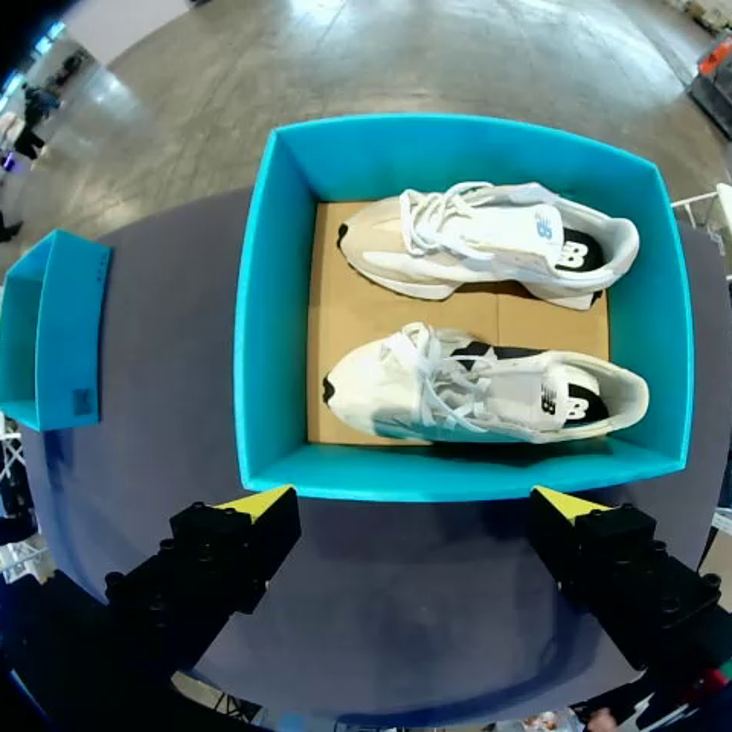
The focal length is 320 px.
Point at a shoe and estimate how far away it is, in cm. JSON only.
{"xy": [426, 382], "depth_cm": 24.8}
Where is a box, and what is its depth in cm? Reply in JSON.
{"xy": [348, 159], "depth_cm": 25.1}
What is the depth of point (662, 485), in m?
0.344
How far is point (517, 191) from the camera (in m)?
0.228
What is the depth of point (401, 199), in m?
0.243
